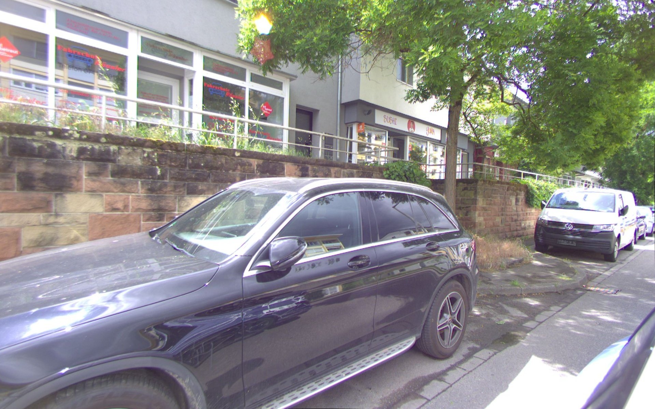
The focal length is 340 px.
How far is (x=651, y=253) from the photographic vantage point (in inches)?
403

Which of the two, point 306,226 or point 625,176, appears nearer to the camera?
point 306,226

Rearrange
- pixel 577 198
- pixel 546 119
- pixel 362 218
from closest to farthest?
1. pixel 362 218
2. pixel 546 119
3. pixel 577 198

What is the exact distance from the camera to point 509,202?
35.7ft

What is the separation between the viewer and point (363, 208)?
8.71 ft

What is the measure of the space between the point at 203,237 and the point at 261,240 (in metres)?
0.63

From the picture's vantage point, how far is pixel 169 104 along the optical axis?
4.14m

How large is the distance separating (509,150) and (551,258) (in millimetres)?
4437

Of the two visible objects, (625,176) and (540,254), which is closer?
(540,254)

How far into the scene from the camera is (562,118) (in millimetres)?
5433

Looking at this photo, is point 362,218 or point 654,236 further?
point 654,236

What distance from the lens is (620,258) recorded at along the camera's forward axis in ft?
30.1

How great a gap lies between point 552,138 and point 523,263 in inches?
111

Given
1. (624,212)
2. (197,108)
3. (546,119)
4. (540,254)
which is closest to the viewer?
(197,108)

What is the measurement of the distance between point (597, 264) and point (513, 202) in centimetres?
334

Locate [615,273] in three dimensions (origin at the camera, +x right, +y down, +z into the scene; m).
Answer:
(6.13, 1.48, 7.11)

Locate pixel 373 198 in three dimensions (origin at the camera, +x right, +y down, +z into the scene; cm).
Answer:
(41, -1, 279)

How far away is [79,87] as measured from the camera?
3.62 metres

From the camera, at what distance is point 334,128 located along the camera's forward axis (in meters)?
11.7

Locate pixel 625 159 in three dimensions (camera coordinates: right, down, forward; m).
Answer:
(26.03, -3.38, 29.12)

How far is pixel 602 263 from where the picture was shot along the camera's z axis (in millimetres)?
8225

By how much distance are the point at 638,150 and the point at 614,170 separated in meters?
2.98

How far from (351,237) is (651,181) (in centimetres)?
3627
